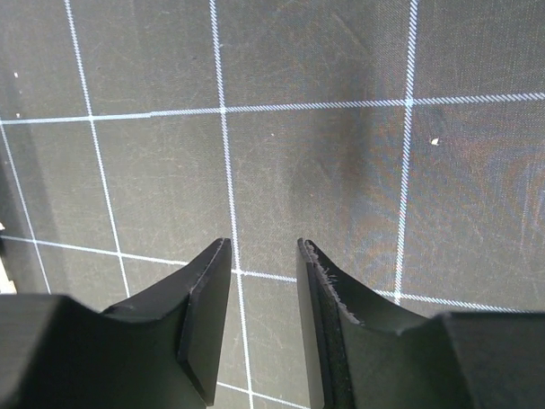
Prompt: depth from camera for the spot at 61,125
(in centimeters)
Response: It's 26.4 centimeters away.

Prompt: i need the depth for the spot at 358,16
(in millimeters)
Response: 169 millimeters.

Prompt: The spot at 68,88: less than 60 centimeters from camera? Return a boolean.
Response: true

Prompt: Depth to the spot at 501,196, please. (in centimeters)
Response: 17.0 centimeters from the camera.

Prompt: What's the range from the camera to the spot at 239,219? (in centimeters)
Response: The camera is 23.1 centimeters from the spot at 239,219.

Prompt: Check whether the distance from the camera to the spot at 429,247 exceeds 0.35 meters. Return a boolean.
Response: false

